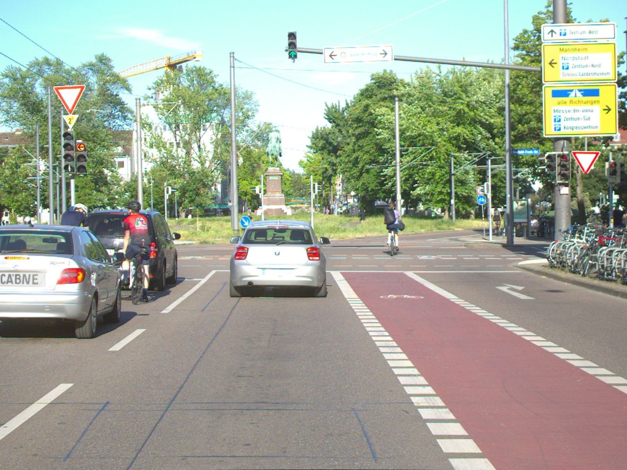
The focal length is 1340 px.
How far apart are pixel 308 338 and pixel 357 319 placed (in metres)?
3.30

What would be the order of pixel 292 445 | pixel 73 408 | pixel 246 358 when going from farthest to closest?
pixel 246 358 > pixel 73 408 > pixel 292 445

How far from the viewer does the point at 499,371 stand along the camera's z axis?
13.2 meters

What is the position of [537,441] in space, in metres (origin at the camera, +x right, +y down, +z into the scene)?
(1.54, 1.42, 9.26)

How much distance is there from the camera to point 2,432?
31.4ft

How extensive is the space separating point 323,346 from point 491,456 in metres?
7.24

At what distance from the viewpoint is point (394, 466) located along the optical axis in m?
8.25

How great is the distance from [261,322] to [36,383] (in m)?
7.36

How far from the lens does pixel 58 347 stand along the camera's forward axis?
15.6 m

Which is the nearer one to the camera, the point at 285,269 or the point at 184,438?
the point at 184,438

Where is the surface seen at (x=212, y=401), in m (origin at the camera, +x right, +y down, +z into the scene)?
(-0.83, 1.36, 11.04)

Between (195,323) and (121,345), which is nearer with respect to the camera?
(121,345)

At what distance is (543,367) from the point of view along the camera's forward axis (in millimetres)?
13609

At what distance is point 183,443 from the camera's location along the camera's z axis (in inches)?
356

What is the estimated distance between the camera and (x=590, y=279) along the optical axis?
29.6 m

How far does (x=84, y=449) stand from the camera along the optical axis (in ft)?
29.1

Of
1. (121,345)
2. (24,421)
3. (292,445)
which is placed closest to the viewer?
(292,445)

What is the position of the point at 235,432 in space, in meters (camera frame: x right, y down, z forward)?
(-0.55, 1.38, 9.47)

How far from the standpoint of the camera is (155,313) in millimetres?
20839

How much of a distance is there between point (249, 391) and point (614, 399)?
3.13m

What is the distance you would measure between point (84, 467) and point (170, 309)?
13513 mm

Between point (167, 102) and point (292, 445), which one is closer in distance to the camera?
point (292, 445)

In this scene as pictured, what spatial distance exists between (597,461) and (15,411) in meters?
4.62
